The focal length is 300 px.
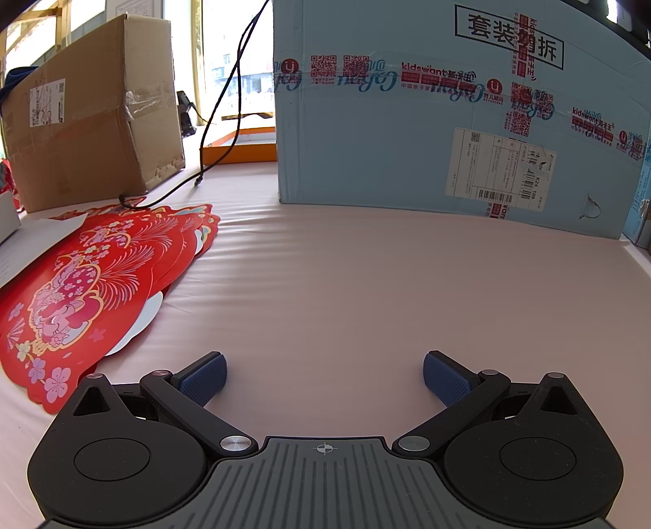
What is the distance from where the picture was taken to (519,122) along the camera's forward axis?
0.757 ft

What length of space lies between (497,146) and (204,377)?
316 mm

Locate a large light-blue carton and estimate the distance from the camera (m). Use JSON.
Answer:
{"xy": [448, 114], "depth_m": 0.242}

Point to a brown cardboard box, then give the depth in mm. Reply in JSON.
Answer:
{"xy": [90, 130], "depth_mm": 305}

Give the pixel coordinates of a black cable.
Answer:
(220, 110)

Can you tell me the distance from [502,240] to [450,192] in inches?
2.94

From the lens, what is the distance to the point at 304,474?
5.2cm

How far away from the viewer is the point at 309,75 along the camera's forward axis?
233mm

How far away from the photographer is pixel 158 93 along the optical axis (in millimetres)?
346

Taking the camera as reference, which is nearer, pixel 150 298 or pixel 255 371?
pixel 255 371

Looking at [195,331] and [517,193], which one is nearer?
[195,331]

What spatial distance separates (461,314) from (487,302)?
0.028 meters

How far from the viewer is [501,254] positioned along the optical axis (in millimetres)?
240

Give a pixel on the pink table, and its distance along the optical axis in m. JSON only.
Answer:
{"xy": [366, 285], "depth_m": 0.207}

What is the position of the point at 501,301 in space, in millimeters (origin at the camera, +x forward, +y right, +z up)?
(191, 124, -15)

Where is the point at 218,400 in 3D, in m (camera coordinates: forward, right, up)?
(0.135, -0.053, -0.059)

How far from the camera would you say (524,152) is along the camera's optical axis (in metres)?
0.248

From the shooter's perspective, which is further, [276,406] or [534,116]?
[534,116]

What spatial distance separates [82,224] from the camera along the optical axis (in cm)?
27.5

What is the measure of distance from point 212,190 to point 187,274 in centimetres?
18.8

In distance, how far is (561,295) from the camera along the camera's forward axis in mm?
194
